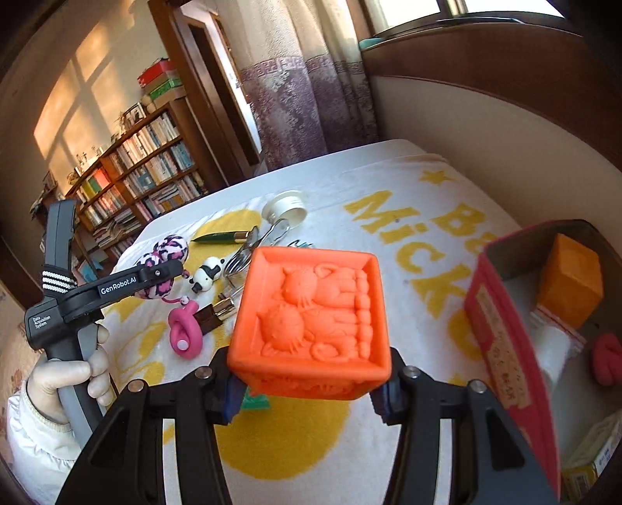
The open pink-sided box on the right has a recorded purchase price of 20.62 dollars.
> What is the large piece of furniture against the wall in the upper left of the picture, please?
It is a wooden bookcase filled with books.
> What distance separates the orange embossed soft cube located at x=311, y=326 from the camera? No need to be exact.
8 centimetres
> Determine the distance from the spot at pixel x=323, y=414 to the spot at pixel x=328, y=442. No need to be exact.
2 centimetres
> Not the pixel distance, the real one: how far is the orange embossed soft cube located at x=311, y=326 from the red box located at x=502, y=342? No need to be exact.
13 centimetres
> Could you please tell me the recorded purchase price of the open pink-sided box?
Its recorded purchase price is 20.62 dollars.
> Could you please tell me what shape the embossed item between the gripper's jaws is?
It is roughly a cube with rounded edges.
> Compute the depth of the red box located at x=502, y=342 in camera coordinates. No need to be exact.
11 centimetres
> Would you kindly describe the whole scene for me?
A dark gripper is positioned around an embossed orange block above a table covered with a white and yellow cloth. Keys, small trinkets and an open pink-sided box lie on the table, while a gloved hand holds a black tool at the left. A full bookcase, a doorway and a curtained window are in the background.
